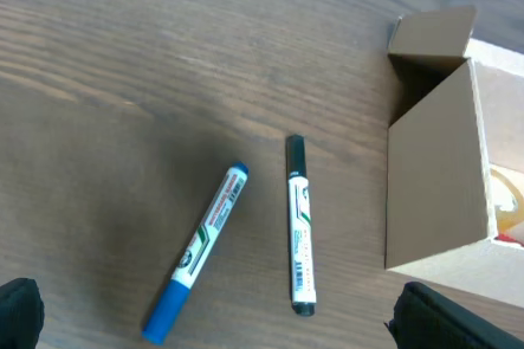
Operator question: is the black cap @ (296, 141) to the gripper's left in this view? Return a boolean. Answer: false
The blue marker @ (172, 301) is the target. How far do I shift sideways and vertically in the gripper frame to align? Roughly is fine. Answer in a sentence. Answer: You'd move 3 centimeters left and 11 centimeters down.
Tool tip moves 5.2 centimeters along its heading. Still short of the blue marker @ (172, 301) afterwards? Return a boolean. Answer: true
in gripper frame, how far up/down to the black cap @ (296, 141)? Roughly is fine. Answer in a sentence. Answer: Move the gripper 5 centimeters down.
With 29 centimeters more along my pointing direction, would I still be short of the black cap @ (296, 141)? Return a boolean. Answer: false
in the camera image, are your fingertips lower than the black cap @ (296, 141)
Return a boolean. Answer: True.
